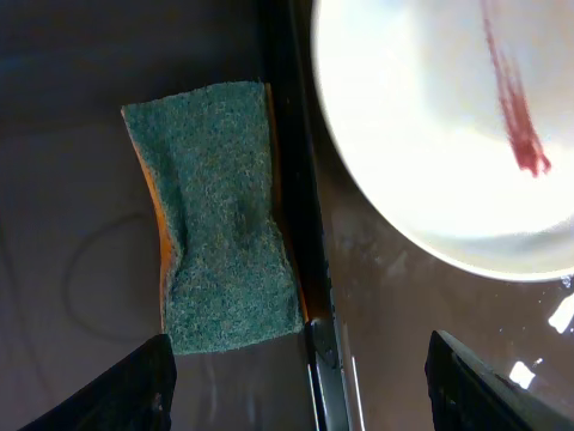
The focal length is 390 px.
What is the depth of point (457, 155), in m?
0.178
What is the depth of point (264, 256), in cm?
14.5
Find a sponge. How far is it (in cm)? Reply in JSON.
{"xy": [200, 131], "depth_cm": 13.7}
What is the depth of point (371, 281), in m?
0.175
